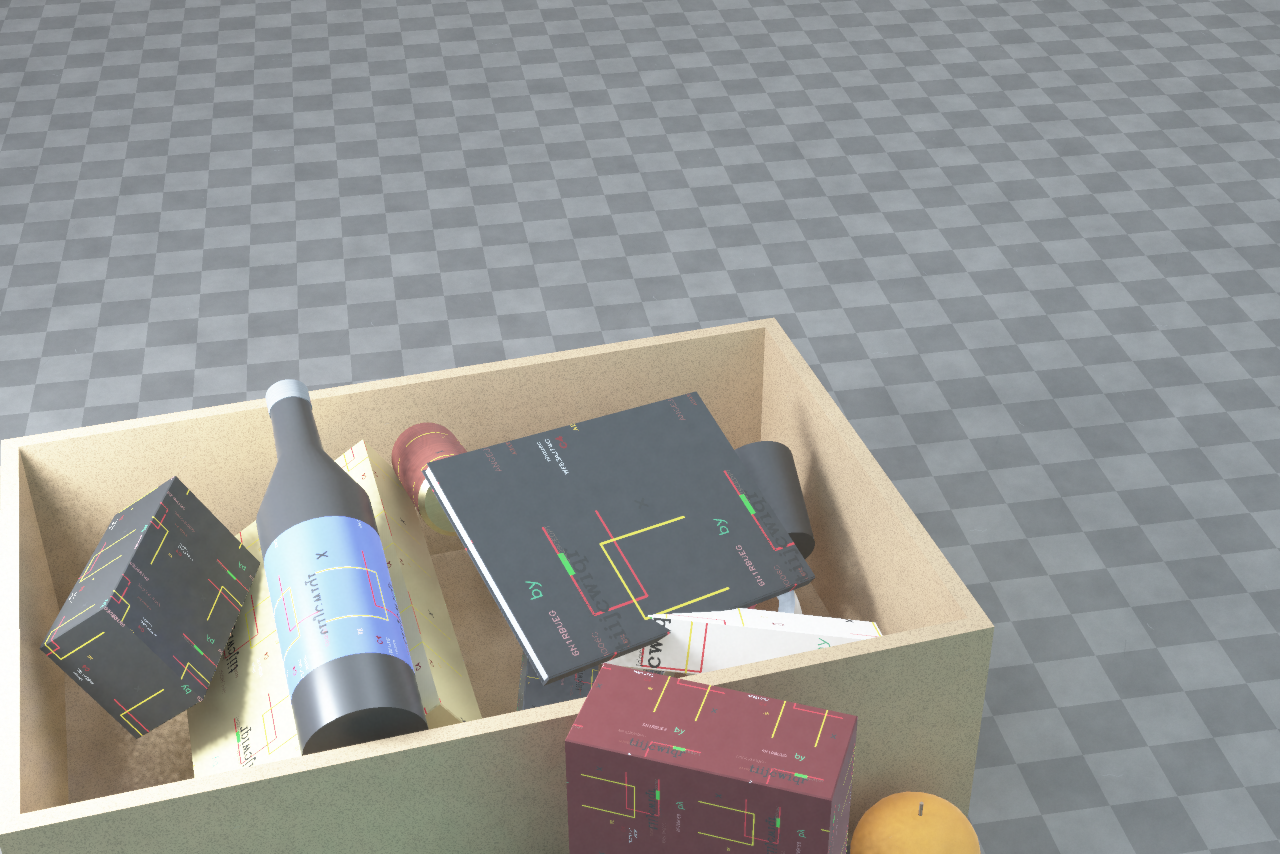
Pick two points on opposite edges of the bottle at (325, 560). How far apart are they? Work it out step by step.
Physical span ≈ 7.3 cm
Edges: (266, 573), (382, 549)
Span in the image = √((382 - 266)² + (573 - 549)²) = 118 px
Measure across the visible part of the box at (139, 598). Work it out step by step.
Physical span ≈ 10.9 cm
Edges: (85, 567), (225, 646)
Span in the image = √((225 - 85)² + (646 - 567)²) = 161 px
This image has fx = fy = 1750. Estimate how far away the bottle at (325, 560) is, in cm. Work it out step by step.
Depth = focal length · physical span / span in the image = 1750 · 7.3 / 118 = 108.3 cm
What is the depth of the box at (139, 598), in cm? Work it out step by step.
Depth = focal length · physical span / span in the image = 1750 · 10.9 / 161 = 118.5 cm
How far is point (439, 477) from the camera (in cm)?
114.2
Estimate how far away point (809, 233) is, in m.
1.90
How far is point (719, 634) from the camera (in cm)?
115.7
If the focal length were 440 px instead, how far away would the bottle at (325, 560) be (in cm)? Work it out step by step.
Depth = focal length · physical span / span in the image = 440 · 7.3 / 118 = 27.2 cm
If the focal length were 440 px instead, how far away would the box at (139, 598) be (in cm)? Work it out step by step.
Depth = focal length · physical span / span in the image = 440 · 10.9 / 161 = 29.8 cm
